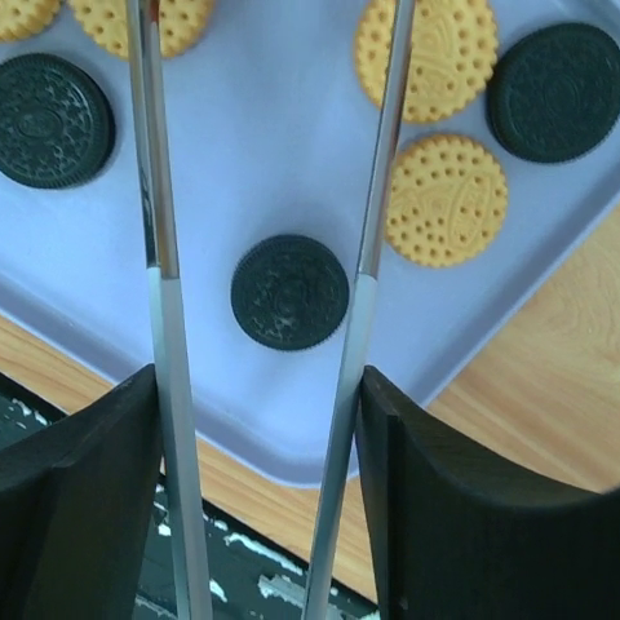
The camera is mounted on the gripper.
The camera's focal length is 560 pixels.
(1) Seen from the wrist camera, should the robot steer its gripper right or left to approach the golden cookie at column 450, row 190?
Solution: right
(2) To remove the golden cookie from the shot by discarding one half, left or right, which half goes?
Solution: right
